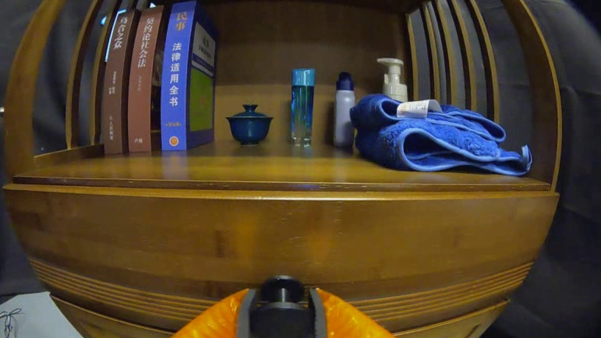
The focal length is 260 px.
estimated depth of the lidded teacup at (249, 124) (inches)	15
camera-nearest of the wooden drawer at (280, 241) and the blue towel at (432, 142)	wooden drawer
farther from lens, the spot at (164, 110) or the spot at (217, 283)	spot at (164, 110)
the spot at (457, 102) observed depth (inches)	14
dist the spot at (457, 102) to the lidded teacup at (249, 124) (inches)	13
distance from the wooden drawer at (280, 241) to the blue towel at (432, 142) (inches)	6
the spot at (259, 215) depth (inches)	5
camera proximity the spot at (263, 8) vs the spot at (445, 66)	spot at (445, 66)
